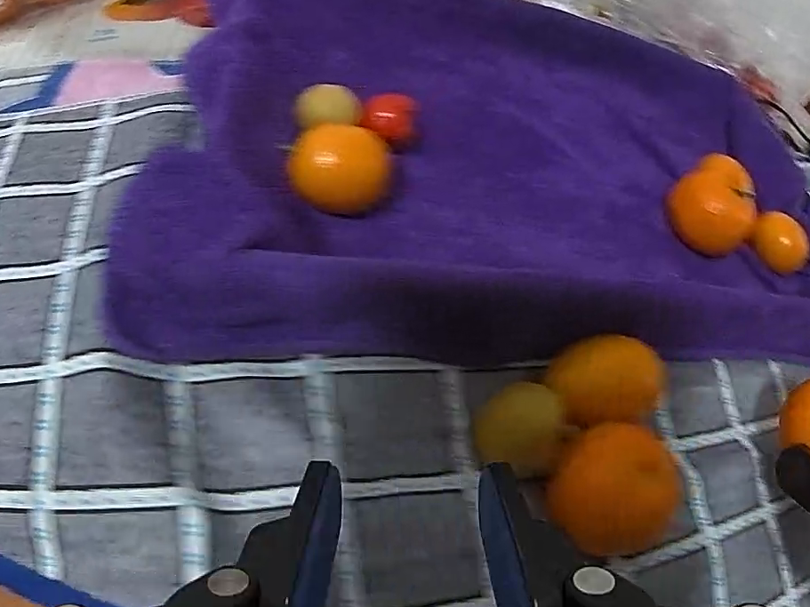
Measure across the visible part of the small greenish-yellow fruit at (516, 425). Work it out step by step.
True size ≈ 2.6 cm
Endpoints: (478, 411), (563, 442)
Size in pixels = √((563 - 478)² + (442 - 411)²) = 90 px
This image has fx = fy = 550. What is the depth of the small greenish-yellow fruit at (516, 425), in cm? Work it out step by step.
Distance from the camera = focal length × true size / size in pixels = 550 × 2.6 / 90 = 15.9 cm
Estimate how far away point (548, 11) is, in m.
0.271
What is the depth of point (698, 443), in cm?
18.8
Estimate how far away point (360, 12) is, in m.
0.244
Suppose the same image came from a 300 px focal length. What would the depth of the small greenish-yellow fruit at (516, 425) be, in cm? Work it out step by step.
Distance from the camera = focal length × true size / size in pixels = 300 × 2.6 / 90 = 8.7 cm
